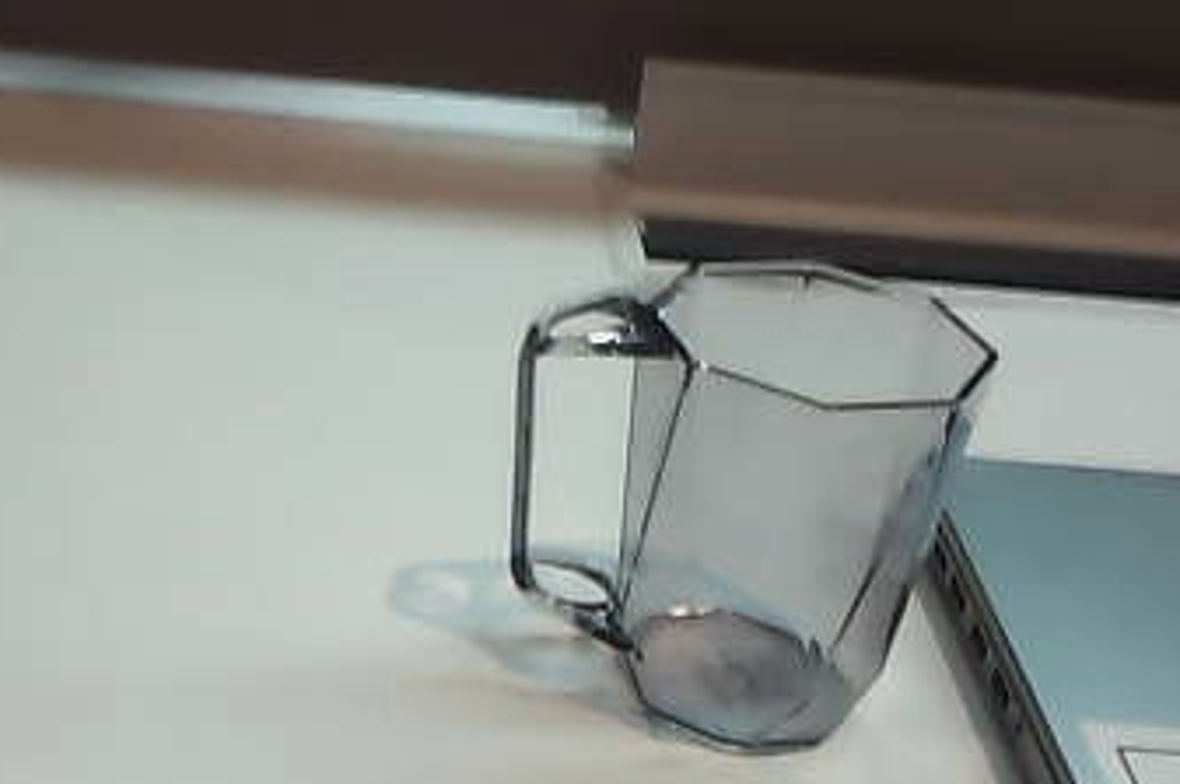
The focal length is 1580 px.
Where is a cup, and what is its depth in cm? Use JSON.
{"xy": [782, 491], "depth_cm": 35.5}
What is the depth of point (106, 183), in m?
0.691
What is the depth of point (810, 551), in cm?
36.4
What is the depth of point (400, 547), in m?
0.468
